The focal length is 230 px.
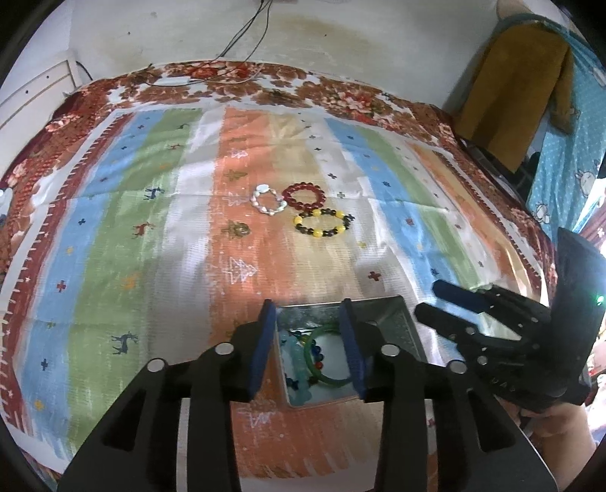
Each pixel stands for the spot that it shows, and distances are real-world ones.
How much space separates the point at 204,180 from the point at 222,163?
6.1 cm

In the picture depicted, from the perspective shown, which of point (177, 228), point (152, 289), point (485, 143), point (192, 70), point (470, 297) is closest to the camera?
point (470, 297)

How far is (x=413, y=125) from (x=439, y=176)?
1.332ft

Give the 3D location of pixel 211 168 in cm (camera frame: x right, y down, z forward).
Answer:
(-17.8, -15.0, 38.6)

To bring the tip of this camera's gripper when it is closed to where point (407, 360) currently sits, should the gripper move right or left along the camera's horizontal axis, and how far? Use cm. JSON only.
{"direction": "right", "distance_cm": 3.5}

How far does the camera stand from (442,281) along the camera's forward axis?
18.6cm

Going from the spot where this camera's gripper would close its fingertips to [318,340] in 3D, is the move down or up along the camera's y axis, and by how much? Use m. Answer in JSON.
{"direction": "down", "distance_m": 0.069}

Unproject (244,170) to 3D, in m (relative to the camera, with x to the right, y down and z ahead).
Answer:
(-0.117, -0.150, 0.409)

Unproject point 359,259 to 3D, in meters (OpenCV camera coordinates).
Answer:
(0.079, 0.014, 0.350)

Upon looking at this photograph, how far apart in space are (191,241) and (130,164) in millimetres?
260

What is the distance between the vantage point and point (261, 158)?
44.4 cm

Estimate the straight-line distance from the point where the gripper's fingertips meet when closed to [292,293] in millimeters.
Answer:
155

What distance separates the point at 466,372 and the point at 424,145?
3.433ft

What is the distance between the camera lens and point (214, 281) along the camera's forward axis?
0.261 m

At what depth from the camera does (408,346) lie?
8.19 inches

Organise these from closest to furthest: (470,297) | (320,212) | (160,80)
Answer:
(470,297) → (320,212) → (160,80)

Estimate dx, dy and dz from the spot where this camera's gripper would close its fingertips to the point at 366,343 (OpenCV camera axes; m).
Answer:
(0.023, 0.001, -0.049)

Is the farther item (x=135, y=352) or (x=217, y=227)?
(x=217, y=227)

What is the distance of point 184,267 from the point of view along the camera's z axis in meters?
0.259

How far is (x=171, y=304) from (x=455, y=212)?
0.678 m

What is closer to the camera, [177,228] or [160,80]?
[177,228]

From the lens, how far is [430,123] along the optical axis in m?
0.937

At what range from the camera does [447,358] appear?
10.43 inches

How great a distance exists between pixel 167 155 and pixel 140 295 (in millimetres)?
308

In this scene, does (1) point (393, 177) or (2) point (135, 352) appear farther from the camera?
(1) point (393, 177)

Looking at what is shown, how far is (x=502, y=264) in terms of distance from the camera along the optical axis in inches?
18.34

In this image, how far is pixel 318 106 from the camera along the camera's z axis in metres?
0.727
